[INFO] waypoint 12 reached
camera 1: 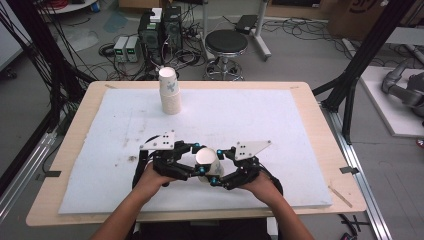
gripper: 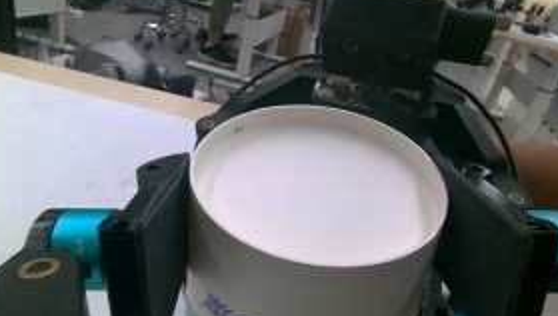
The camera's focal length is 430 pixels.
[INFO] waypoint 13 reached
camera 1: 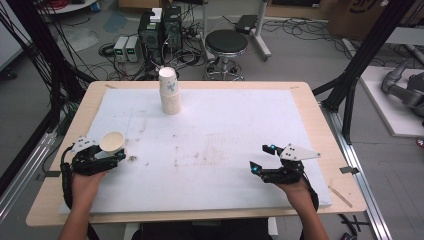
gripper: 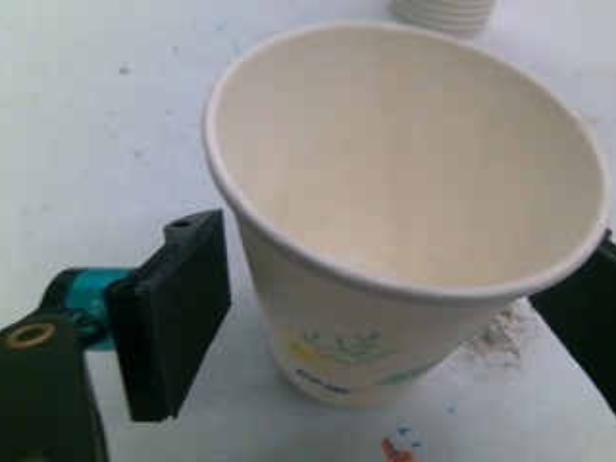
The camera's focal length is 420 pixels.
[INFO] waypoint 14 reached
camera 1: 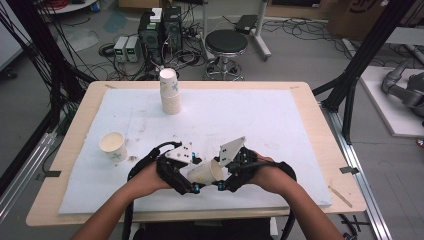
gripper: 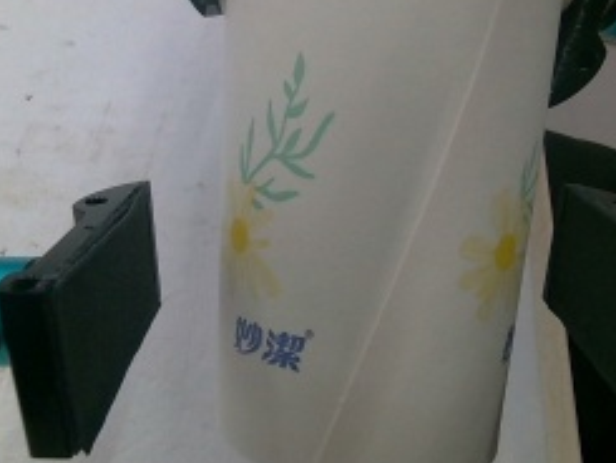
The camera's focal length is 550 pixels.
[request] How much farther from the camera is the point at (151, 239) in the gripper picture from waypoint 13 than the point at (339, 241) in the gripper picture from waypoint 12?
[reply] 0.066m
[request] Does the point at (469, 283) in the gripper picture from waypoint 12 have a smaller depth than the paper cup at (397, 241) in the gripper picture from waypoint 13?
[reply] yep
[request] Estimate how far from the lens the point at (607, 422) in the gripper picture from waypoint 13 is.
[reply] about 0.118m
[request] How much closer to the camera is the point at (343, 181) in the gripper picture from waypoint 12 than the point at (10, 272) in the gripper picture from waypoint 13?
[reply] 0.040m
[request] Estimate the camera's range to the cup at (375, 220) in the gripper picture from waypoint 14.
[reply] about 0.073m
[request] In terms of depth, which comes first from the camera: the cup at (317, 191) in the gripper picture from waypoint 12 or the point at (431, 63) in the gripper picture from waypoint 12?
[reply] the cup at (317, 191) in the gripper picture from waypoint 12
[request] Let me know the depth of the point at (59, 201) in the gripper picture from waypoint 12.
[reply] about 0.319m
